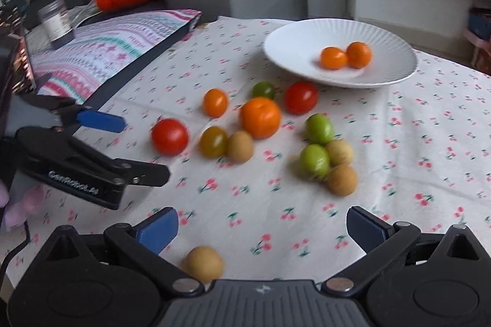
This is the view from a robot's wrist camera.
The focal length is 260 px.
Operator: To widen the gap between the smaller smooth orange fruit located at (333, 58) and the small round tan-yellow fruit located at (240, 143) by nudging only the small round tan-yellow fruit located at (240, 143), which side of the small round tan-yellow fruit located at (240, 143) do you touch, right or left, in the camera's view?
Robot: Right.
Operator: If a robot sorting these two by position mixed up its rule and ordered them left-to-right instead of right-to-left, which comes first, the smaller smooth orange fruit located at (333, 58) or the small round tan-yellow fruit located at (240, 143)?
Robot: The small round tan-yellow fruit.
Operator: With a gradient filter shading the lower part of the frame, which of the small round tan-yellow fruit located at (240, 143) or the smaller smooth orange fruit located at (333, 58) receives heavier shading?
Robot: The small round tan-yellow fruit.
